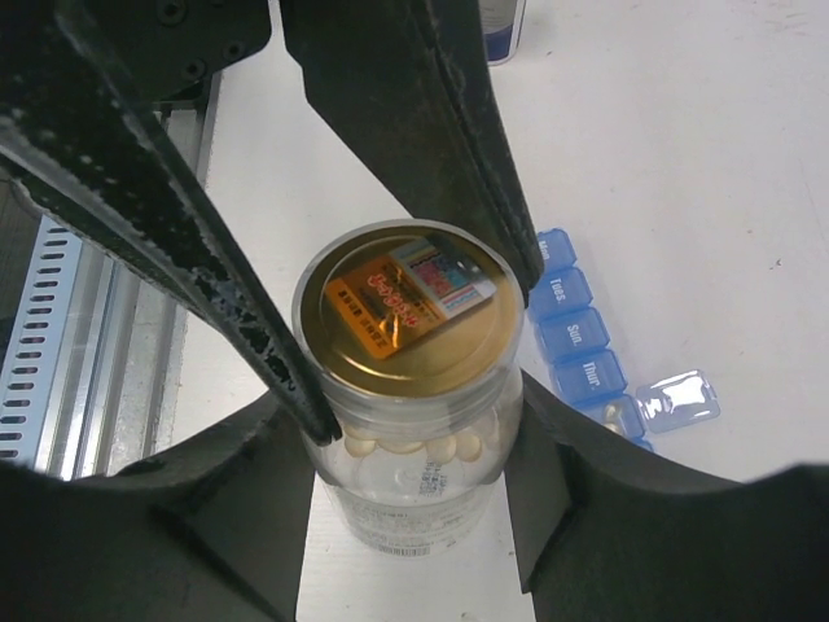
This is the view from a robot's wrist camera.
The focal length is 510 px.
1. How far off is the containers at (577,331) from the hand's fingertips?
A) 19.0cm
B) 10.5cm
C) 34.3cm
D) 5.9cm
A
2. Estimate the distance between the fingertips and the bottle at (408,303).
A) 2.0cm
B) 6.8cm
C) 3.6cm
B
